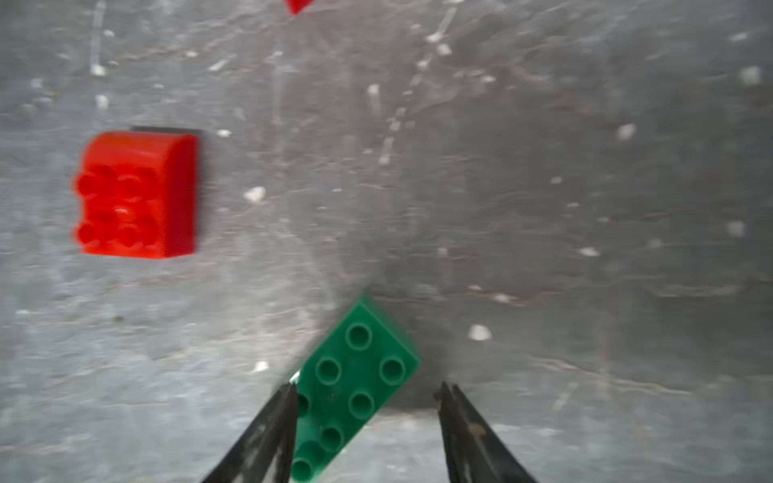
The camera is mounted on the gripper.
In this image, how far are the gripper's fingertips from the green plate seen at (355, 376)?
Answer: 0.9 cm
